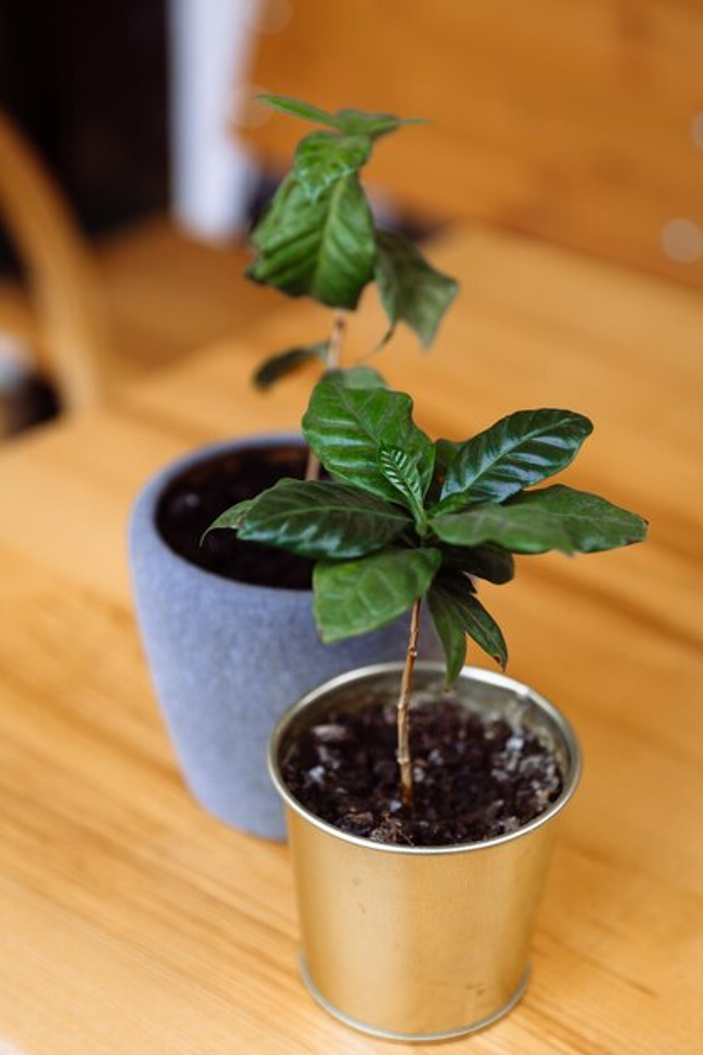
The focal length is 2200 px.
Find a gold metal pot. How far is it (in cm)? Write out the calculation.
Location: (412, 895)
Edges: (405, 1040), (439, 666)
Size in the image = sqrt((439 - 405)**2 + (1040 - 666)**2) = 376 px
Physical size ~ 13.3 cm
Depth = focal length * physical size / size in the image = 2200 * 13.3 / 376 = 77.8 cm
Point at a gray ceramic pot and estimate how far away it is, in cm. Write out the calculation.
Location: (231, 658)
Edges: (184, 459), (275, 836)
Size in the image = sqrt((275 - 184)**2 + (836 - 459)**2) = 388 px
Physical size ~ 14.9 cm
Depth = focal length * physical size / size in the image = 2200 * 14.9 / 388 = 84.5 cm
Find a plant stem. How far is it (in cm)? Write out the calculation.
Location: (405, 710)
Edges: (403, 804), (418, 597)
Size in the image = sqrt((418 - 403)**2 + (804 - 597)**2) = 208 px
Physical size ~ 7.4 cm
Depth = focal length * physical size / size in the image = 2200 * 7.4 / 208 = 78.3 cm
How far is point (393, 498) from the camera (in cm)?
73.3
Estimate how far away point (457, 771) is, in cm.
80.9
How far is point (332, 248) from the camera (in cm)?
82.3
